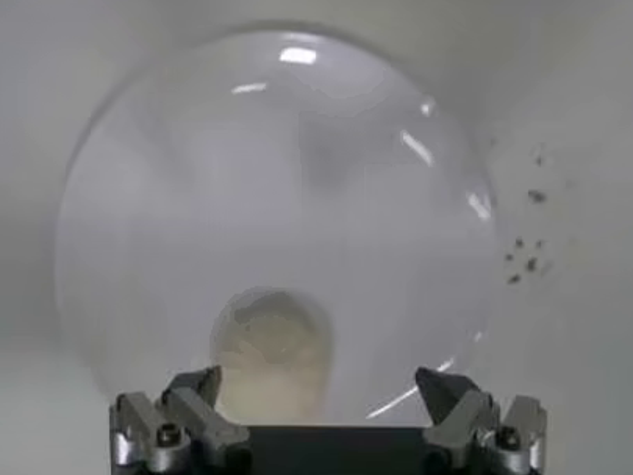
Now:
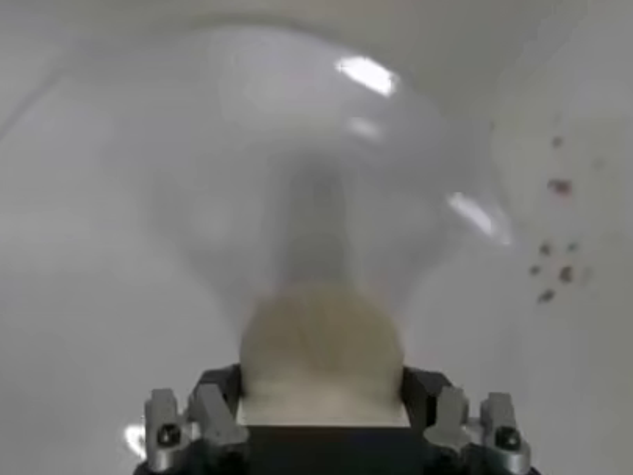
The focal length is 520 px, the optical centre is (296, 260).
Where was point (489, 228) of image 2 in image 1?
[478, 220]
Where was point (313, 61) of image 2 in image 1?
[362, 70]
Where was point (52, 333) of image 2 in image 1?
[132, 251]
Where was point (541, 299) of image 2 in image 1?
[510, 281]
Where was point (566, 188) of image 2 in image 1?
[542, 198]
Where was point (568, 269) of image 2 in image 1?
[533, 261]
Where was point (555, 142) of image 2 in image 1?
[537, 161]
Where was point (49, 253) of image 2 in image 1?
[137, 189]
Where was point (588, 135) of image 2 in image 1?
[565, 159]
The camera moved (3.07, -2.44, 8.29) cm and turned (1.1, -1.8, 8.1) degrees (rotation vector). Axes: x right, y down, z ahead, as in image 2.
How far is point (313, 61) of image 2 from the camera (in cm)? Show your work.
In image 1: (362, 70)
Lens distortion: small
With the camera's turn undone = (362, 70) rotated by (-1.1, 1.8, -8.1) degrees = (351, 72)
Parallax in x = 351 − 313 = 38 px
Pixels from centre = 351 − 296 = 55 px
Depth = (focal length × move right − pixels from centre × move ahead) / parallax = (520 × 3.07 − 55 × 8.29) / 38 = (1596.4 − 455.95) / 38 = 1140.45 / 38 = 30.0 cm
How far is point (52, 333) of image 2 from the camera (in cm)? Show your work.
In image 1: (132, 251)
Lens distortion: small
With the camera's turn undone = (132, 251) rotated by (-1.1, 1.8, -8.1) degrees = (151, 283)
Parallax in x = 151 − 52 = 99 px
Pixels from centre = 151 − 296 = -145 px
Depth = (focal length × move right − pixels from centre × move ahead) / parallax = (520 × 3.07 − (-145) × 8.29) / 99 = (1596.4 − (-1202.05)) / 99 = 2798.45 / 99 = 28.3 cm
